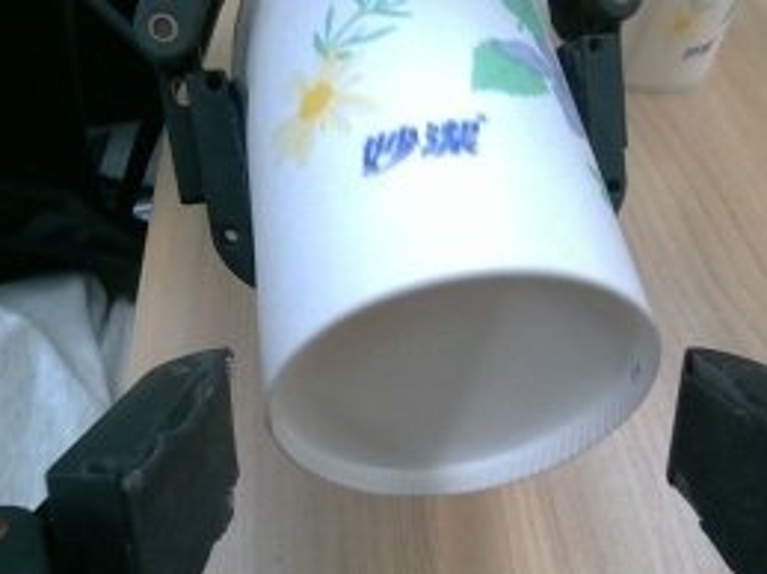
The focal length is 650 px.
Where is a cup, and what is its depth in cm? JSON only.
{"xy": [392, 229], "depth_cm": 7.8}
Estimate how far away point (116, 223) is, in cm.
32.2
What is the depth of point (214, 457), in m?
0.088
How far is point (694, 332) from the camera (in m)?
0.233
